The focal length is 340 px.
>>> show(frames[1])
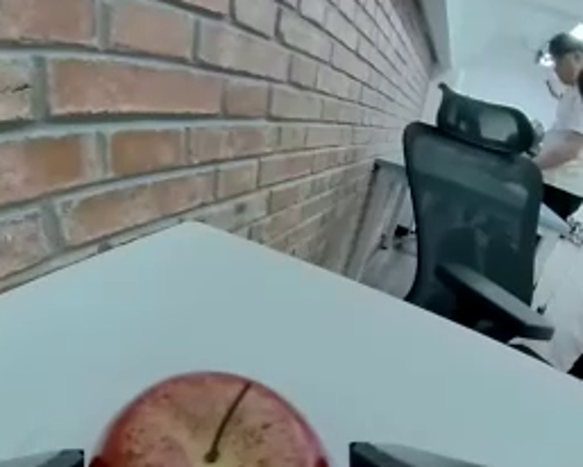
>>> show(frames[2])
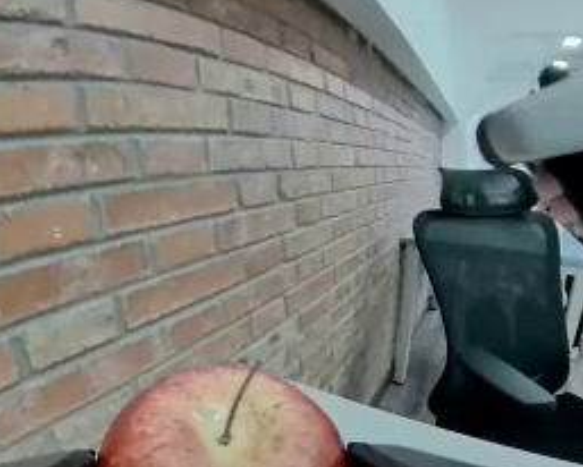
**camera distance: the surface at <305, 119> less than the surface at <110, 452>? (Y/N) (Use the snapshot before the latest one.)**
N

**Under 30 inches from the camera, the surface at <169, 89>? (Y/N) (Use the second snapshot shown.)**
Y

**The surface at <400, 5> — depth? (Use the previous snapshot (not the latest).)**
Estimated at 45.1 inches.

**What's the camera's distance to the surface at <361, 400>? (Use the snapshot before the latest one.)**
It's 8.1 inches away.

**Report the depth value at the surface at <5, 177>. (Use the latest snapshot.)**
I'd estimate 9.6 inches.

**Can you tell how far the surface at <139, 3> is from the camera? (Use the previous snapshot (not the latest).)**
The camera is 10.6 inches from the surface at <139, 3>.

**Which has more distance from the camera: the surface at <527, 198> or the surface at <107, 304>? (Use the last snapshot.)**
It's the surface at <527, 198>.

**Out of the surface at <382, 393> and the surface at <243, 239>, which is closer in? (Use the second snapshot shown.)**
The nearer one is the surface at <243, 239>.

